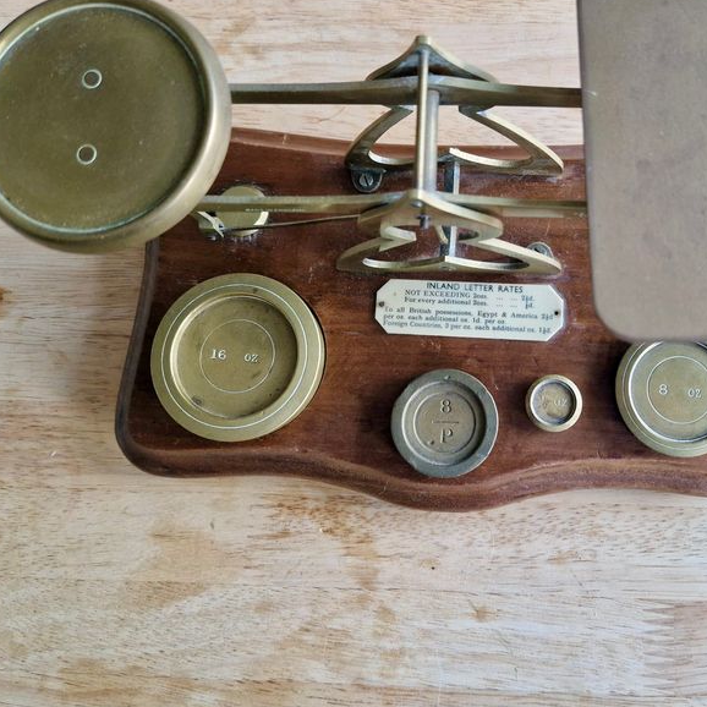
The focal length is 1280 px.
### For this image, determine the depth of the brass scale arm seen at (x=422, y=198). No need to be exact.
~40 centimetres

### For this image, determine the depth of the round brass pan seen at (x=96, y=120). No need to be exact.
~38 centimetres

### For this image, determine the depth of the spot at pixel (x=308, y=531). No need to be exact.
~50 centimetres

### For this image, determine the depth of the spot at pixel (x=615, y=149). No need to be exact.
~39 centimetres

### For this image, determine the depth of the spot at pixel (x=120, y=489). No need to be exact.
~51 centimetres

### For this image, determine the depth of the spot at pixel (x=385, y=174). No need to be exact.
~48 centimetres

